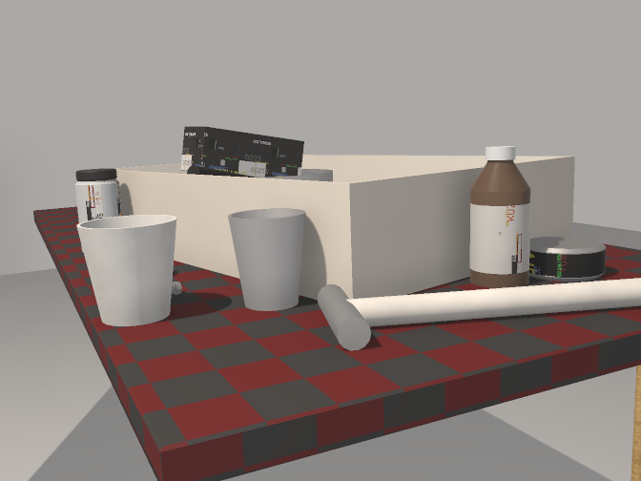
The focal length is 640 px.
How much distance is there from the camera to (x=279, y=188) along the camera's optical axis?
0.674 meters

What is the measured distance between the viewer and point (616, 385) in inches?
96.29

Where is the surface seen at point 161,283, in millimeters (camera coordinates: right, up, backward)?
(-148, -40, -591)

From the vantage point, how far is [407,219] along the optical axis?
2.129ft

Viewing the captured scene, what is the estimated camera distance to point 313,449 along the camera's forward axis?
400mm

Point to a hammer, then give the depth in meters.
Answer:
(485, 303), 0.558 meters

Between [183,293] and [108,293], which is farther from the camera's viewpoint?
[183,293]

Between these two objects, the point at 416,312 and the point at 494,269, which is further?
the point at 494,269

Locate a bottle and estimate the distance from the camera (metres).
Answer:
(500,222), 0.659 metres

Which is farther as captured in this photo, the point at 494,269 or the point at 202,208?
the point at 202,208

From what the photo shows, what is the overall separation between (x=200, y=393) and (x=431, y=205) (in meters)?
0.341

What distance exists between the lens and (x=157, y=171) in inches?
43.49

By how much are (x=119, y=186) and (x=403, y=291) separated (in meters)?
0.500

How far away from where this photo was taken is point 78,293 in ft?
2.350

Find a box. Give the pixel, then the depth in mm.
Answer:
(241, 152), 1013 mm

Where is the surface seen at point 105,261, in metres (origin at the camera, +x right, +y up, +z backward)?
(-0.192, -0.018, -0.565)

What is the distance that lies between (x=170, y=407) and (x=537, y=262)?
0.447m

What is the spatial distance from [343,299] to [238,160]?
1.691 feet

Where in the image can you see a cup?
[269, 256]

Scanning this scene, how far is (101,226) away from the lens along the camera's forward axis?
62.5 centimetres

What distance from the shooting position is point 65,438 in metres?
2.141
